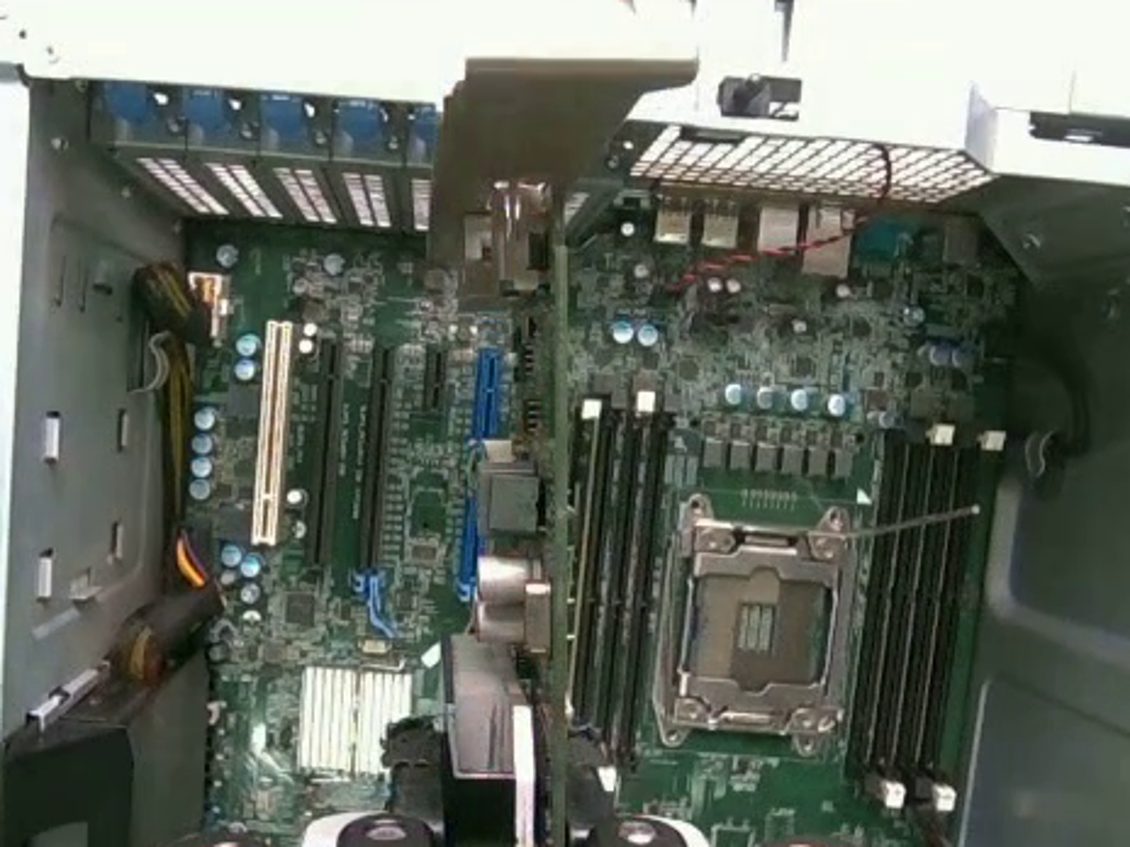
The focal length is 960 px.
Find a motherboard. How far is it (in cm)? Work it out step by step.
Position in the image: (787, 434)
Opposite edges: (187, 519), (980, 540)
Apparent size = √((980 - 187)² + (540 - 519)²) = 793 px
Actual size ≈ 31.7 cm
Distance = focal length × actual size / apparent size = 960 × 31.7 / 793 = 38.4 cm
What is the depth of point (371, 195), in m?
0.308
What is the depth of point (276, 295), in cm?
37.5
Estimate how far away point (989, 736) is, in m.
0.375
